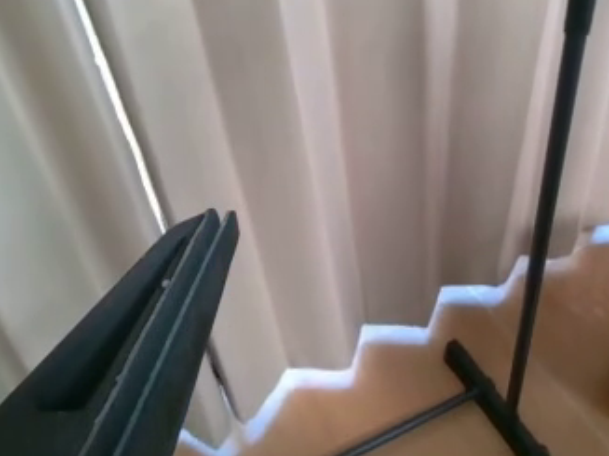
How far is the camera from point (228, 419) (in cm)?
110.3

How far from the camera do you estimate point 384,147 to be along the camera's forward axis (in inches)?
37.81

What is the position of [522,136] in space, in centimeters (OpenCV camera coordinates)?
(38.1, -16.2, 103.6)

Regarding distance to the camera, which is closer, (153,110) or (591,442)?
(153,110)

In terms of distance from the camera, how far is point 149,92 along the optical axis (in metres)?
0.737

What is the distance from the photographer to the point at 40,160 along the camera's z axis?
0.785 meters

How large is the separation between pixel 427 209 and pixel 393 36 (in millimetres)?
305

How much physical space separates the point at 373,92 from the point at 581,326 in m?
0.710

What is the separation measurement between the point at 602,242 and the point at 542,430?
1.867ft

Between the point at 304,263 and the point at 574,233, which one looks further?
the point at 574,233

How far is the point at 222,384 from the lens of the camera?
105.4 cm

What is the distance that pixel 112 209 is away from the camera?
2.650ft

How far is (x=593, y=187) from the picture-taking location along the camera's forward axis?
4.077 ft

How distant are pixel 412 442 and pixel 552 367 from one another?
0.324 meters

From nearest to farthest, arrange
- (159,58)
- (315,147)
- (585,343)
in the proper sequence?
1. (159,58)
2. (315,147)
3. (585,343)

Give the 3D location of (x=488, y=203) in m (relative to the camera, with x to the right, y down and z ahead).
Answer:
(0.352, -0.048, 1.137)

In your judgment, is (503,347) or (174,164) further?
(503,347)

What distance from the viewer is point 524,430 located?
1.018m

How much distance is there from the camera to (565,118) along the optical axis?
64.5 centimetres

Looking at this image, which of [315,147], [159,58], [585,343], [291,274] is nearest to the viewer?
[159,58]

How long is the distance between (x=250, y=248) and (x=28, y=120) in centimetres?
35.3

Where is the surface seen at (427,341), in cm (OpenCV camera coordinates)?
(25.6, 23.6, 125.1)

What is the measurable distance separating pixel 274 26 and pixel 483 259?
2.281 ft
